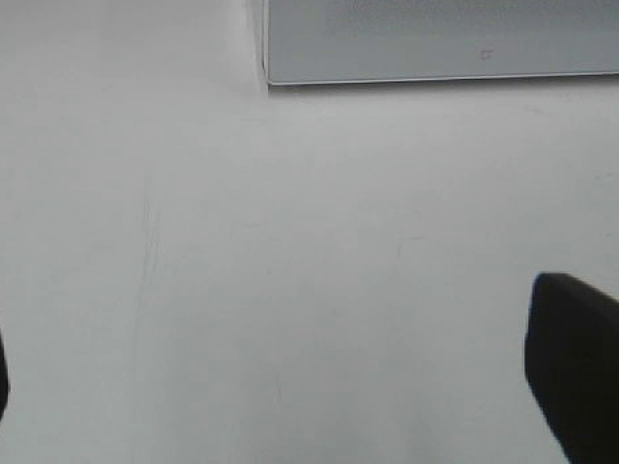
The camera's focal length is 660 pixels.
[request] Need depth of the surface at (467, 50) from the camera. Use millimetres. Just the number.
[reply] 509
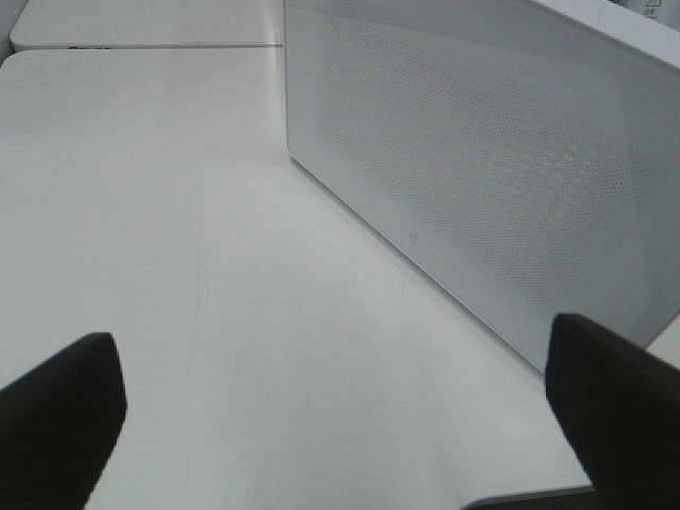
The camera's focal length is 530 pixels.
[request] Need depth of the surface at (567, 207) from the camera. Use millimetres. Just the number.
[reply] 304
